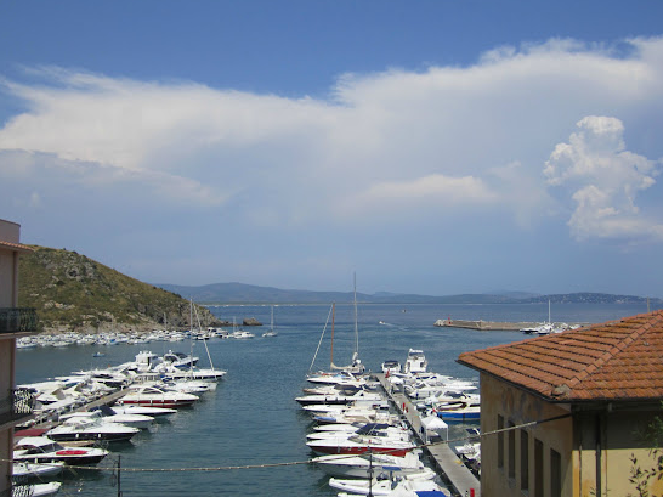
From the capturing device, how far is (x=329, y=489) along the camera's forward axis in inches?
1302

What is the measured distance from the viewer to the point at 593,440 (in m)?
9.96

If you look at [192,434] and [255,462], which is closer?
[255,462]

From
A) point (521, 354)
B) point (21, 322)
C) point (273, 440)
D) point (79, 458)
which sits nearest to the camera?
point (521, 354)

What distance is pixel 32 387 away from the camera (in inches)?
2266

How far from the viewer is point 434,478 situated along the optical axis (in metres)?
32.2

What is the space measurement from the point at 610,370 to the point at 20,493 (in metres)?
22.2

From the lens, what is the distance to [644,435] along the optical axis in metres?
9.46

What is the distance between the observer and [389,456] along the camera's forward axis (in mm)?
34088

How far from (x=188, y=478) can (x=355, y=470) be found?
29.9 ft

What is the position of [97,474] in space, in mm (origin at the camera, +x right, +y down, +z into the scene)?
(-12713, 12301, 36697)

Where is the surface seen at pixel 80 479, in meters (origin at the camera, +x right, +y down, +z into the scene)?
(-13.24, 12.20, 35.65)

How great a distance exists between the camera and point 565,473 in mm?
10248

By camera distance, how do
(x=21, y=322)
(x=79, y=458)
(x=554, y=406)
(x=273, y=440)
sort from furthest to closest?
(x=273, y=440)
(x=79, y=458)
(x=21, y=322)
(x=554, y=406)

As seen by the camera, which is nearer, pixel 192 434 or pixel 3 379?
pixel 3 379

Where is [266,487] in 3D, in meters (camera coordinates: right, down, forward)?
(-3.27, 12.06, 33.77)

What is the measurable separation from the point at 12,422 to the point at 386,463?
729 inches

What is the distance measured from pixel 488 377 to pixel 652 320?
13.6 feet

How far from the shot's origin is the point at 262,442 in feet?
143

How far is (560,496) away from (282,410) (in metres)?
46.5

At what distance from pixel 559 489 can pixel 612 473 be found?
1.12m

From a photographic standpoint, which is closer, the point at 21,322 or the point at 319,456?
the point at 21,322

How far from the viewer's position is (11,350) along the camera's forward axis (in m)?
22.7
